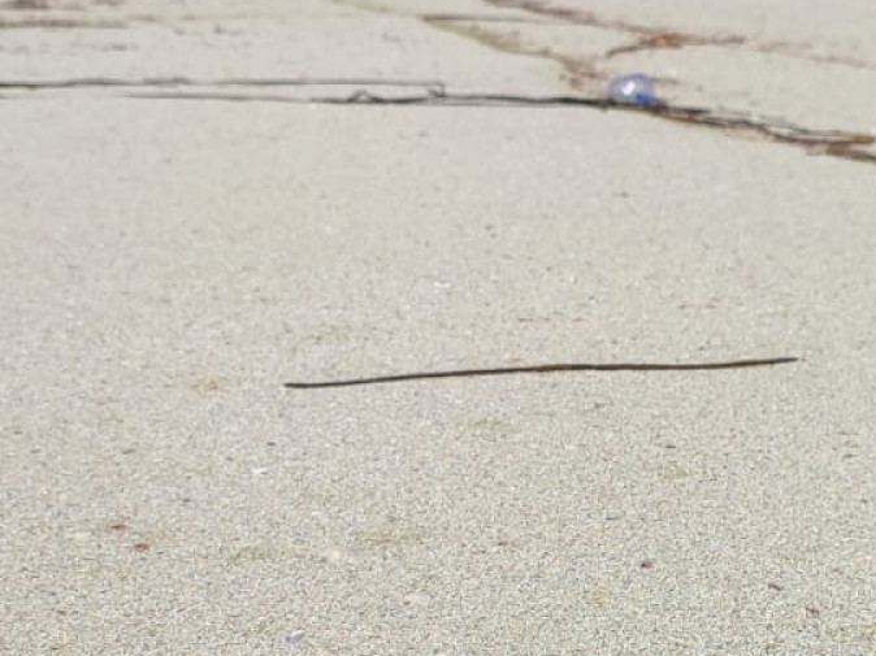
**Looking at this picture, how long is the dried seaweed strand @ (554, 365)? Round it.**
Somewhere around 18 cm.

